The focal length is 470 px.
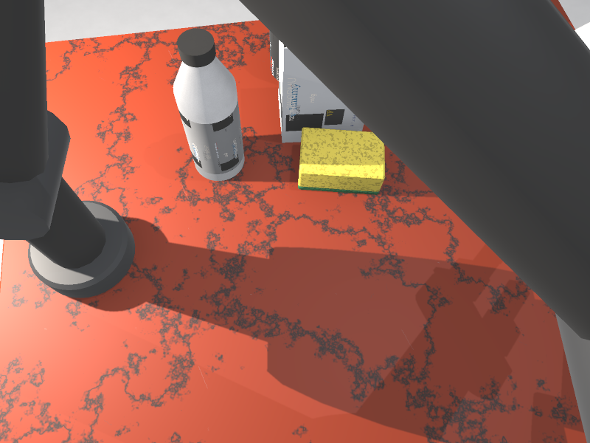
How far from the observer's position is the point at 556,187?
0.116 m

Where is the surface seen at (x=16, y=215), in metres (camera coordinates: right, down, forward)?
(-0.185, -0.004, 0.313)

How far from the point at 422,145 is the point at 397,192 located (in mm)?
420

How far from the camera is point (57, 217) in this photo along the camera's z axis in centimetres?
37.0

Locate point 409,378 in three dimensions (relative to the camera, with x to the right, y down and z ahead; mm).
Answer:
(109, 149, 447)

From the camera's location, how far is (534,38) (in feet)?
0.347

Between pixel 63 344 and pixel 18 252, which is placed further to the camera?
pixel 18 252

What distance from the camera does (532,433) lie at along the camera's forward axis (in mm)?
430

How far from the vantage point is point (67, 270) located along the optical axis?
44.4 cm

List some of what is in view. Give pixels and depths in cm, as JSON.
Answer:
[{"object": "bottle", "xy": [209, 107], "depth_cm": 41.6}]

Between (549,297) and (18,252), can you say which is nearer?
(549,297)

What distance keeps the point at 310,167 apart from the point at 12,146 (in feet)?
0.950

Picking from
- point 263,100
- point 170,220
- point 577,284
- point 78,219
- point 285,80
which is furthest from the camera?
point 263,100

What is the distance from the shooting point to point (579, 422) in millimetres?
435

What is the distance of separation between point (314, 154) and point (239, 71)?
0.177 m

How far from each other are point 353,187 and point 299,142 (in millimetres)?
90

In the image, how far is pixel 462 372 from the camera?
1.479ft

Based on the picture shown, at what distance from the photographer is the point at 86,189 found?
52.0 centimetres
